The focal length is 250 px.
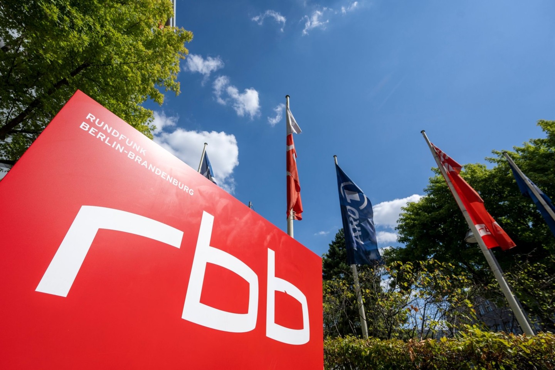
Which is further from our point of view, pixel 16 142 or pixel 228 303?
pixel 16 142

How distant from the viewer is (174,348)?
1.98m

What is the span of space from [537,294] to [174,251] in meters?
14.3

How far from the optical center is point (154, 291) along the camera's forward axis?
2.00 m

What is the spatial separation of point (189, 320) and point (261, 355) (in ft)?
3.33

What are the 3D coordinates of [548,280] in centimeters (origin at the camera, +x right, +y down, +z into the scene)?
(1060, 372, 987)

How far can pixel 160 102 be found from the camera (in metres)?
8.34

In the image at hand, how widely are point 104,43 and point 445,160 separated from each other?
35.2ft

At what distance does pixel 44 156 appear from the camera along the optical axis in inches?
66.3

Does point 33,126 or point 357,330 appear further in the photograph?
point 357,330

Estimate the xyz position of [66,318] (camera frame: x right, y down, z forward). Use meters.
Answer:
(-1.27, 0.80, 1.52)

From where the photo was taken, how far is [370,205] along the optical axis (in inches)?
366

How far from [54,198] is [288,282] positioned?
2728mm

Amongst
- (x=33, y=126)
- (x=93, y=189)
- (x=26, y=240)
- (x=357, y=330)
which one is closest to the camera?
(x=26, y=240)

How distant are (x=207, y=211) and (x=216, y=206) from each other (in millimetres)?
154

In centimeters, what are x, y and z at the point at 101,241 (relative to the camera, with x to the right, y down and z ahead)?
(-127, 41, 182)

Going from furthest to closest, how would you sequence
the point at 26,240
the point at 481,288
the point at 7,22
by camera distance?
1. the point at 481,288
2. the point at 7,22
3. the point at 26,240

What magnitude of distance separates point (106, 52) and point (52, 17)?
46.3 inches

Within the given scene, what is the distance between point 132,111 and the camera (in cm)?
764

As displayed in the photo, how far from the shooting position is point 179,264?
2250mm

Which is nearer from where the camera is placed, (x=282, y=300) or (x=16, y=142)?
(x=282, y=300)

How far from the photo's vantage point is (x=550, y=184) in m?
13.5

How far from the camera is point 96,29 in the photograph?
236 inches
